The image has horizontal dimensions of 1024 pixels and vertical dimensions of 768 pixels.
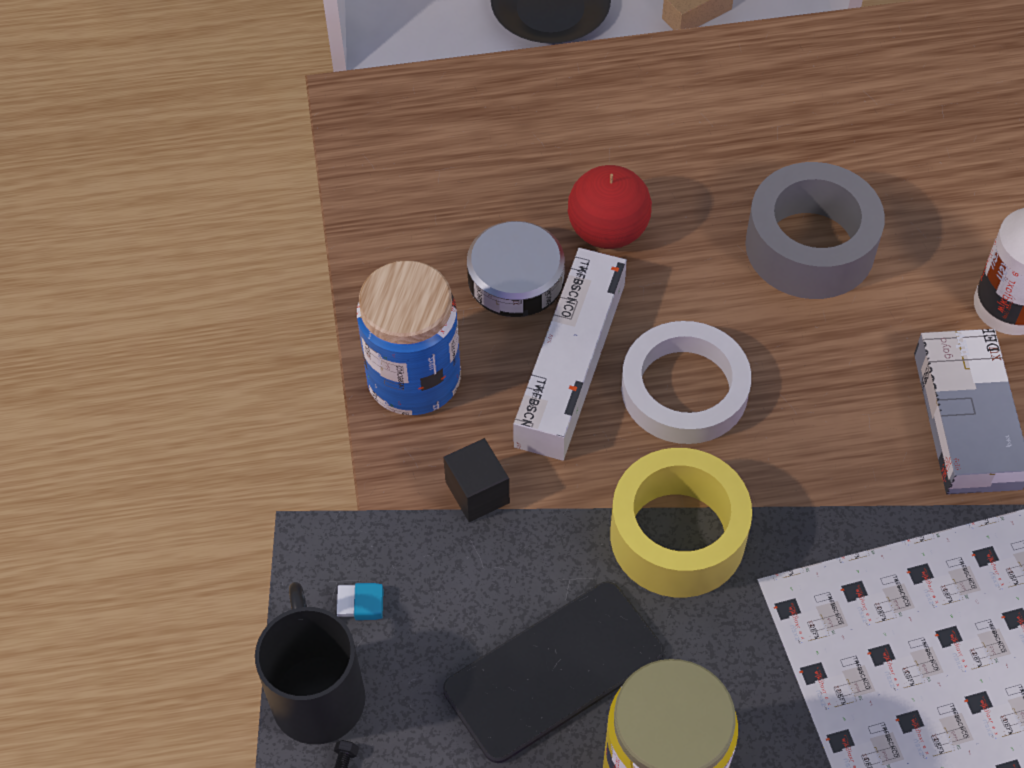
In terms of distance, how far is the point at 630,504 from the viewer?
4.235 feet

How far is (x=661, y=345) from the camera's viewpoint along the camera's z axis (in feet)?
4.613

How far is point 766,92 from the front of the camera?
5.188 ft

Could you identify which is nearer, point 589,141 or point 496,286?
point 496,286

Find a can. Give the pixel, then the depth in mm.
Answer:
(515,269), 1429 mm

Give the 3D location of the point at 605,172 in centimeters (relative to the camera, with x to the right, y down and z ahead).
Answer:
(8.2, -18.4, 144.5)

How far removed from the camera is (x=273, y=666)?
48.62 inches

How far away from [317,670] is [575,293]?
38.6cm

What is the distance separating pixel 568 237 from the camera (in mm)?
1491

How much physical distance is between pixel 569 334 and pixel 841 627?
1.071ft

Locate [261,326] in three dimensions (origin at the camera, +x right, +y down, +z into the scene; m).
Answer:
(-0.375, -0.086, 2.482)

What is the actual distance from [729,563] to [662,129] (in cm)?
47.0

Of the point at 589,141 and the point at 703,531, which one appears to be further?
the point at 589,141

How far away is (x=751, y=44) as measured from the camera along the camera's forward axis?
1.615m

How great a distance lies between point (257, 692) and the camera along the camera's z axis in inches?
85.50

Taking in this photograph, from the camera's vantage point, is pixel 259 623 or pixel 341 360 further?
pixel 259 623

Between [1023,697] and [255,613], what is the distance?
48.20 inches

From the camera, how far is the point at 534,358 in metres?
1.422

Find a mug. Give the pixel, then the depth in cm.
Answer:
(307, 668), 126.8 cm
